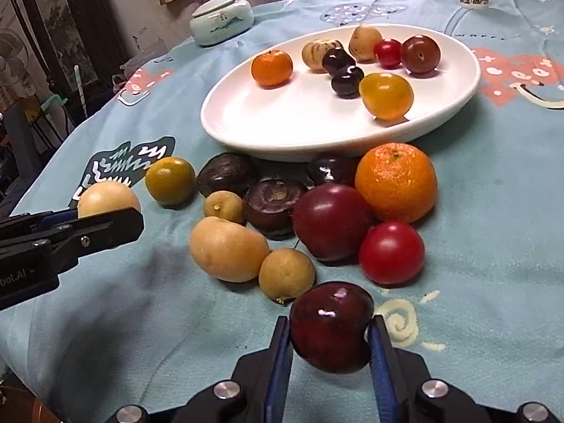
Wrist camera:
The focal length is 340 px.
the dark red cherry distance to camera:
11cm
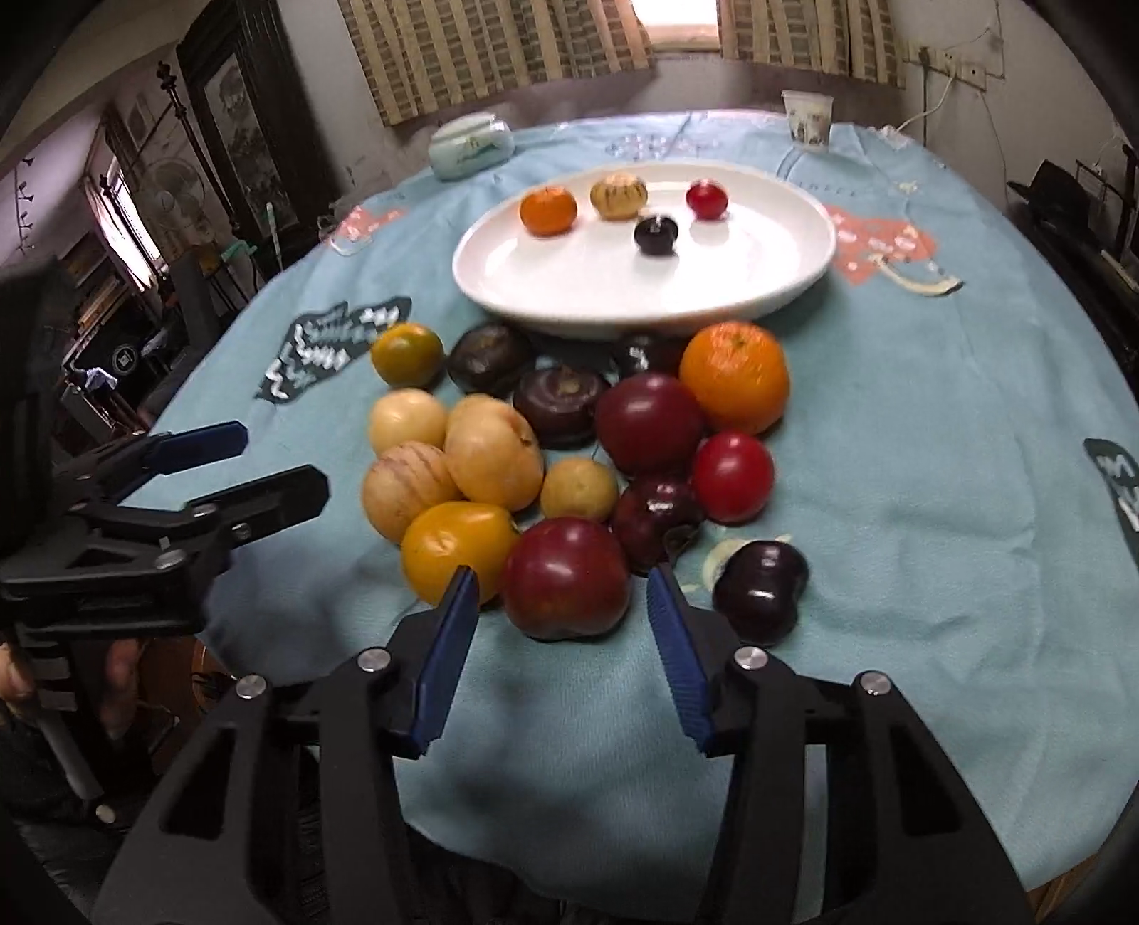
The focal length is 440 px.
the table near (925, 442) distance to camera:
14cm
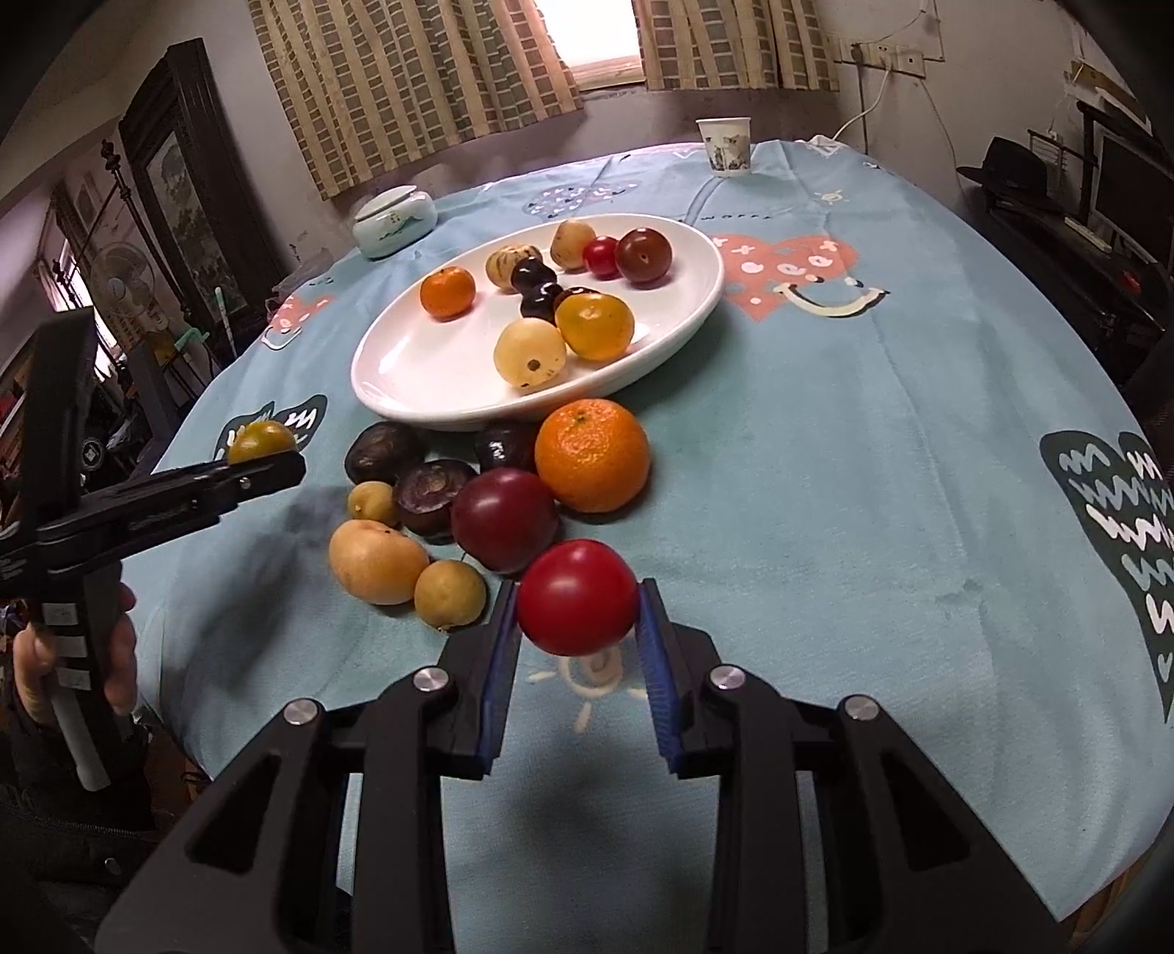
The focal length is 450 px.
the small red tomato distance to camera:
11cm
